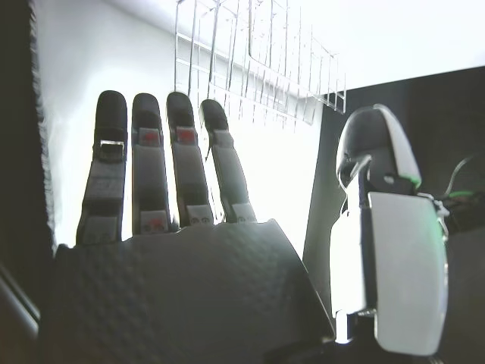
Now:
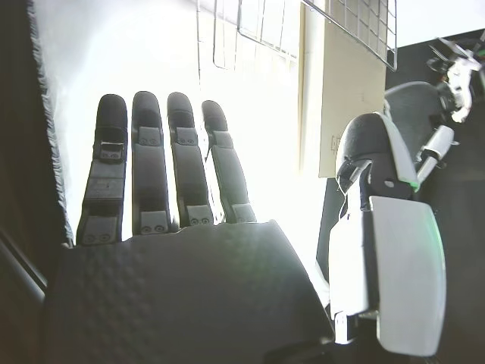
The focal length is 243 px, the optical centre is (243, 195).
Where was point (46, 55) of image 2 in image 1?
[45, 87]
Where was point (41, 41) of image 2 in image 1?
[41, 74]
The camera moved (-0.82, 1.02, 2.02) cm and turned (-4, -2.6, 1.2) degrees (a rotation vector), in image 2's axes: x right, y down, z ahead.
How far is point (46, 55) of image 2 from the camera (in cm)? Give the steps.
Same point in image 1: (45, 87)
Lens distortion: too large to triangulate
Depth by eye ~ 21.5 cm
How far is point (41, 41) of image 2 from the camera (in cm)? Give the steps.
Same point in image 1: (41, 74)
Lens distortion: too large to triangulate
Depth by eye ~ 21.2 cm
